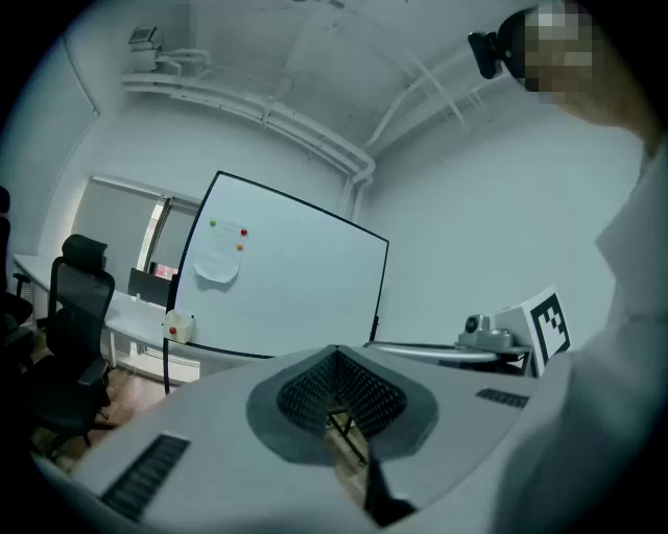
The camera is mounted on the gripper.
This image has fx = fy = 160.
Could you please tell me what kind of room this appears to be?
An office or workspace
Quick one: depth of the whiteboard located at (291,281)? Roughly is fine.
approx. 801 millimeters
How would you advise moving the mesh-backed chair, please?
Roll it gently by its backrest
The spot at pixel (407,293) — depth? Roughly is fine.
approx. 1175 millimeters
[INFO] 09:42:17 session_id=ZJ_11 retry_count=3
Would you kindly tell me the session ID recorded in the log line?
The session ID is ZJ_11.
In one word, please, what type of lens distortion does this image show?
Fisheye
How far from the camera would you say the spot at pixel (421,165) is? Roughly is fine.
approx. 1350 millimeters
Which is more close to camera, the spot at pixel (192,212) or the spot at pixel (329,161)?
the spot at pixel (192,212)
